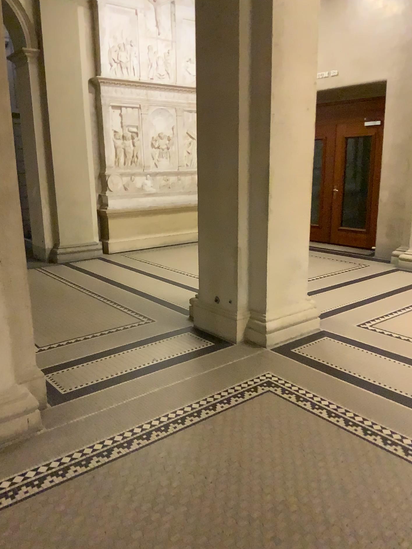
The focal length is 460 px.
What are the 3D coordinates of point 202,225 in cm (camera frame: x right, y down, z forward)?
(-3, -44, 416)

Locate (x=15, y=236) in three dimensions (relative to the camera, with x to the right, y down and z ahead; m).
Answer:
(-1.13, -0.22, 2.75)

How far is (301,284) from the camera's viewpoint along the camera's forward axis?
4.21m

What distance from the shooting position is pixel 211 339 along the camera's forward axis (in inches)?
162

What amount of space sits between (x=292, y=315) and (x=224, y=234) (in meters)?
0.96

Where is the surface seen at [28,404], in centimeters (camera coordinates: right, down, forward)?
(-104, 76, 272)

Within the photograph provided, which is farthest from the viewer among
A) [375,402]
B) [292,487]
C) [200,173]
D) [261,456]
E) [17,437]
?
[200,173]

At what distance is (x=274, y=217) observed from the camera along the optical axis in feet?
12.7

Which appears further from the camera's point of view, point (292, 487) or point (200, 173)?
point (200, 173)

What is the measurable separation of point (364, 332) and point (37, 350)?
285cm

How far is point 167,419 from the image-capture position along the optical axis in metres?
2.83

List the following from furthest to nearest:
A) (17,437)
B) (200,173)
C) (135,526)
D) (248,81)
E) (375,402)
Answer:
(200,173) > (248,81) > (375,402) > (17,437) > (135,526)

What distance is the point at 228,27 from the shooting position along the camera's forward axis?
3.63m

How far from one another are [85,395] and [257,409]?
3.78 ft

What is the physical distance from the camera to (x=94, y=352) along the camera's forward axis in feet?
12.6

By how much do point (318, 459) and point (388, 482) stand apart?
348 millimetres

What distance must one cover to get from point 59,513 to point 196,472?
672 millimetres

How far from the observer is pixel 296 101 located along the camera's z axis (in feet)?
12.2

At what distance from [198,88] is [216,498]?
3.08m

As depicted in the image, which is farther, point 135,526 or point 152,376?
point 152,376

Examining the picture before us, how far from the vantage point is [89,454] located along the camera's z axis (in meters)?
2.49

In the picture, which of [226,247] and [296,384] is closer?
[296,384]

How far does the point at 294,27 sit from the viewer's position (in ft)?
11.8
